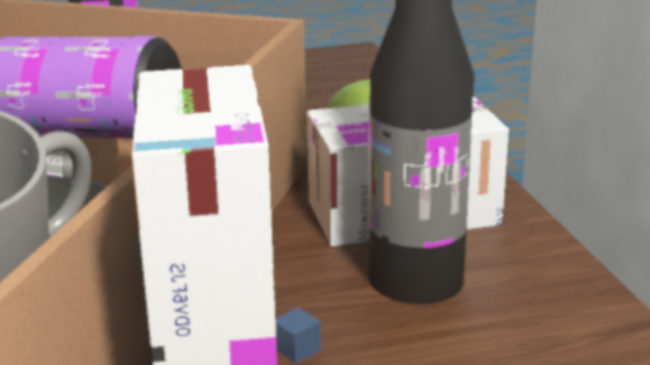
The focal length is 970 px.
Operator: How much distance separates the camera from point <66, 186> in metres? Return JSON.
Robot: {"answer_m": 0.640}
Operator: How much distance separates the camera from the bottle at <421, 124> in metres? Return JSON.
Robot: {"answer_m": 0.547}
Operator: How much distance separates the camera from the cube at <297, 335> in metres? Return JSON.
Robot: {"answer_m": 0.541}
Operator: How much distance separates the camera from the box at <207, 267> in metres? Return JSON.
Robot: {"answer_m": 0.421}
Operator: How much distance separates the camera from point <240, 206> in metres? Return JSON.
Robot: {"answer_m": 0.410}
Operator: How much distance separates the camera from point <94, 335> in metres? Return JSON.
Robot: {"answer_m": 0.471}
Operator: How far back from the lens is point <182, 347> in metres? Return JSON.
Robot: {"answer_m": 0.438}
